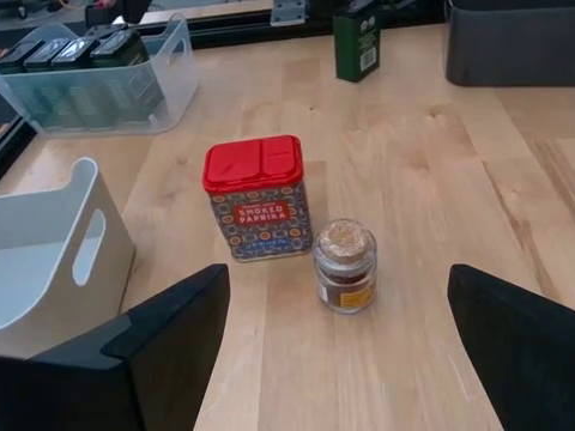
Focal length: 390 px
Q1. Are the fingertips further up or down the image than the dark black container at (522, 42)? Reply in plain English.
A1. The fingertips are further down in the image.

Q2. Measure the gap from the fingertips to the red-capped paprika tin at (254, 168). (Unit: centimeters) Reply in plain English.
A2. The red-capped paprika tin at (254, 168) is located 15.5cm from the end effector's fingertips.

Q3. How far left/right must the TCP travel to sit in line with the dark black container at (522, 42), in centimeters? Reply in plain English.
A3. Measured sideways from the fingers, the position of the dark black container at (522, 42) is 20.7cm right.

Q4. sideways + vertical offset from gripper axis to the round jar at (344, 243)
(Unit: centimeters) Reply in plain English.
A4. Aligning the claw with the round jar at (344, 243) in the gripper's frame takes 1.3cm right and 3.6cm down.

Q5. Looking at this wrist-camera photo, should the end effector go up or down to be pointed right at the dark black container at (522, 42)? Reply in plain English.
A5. To point straight at the dark black container at (522, 42), the robot's hand shifts in its camera picture up.

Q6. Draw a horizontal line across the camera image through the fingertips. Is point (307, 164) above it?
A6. Yes.

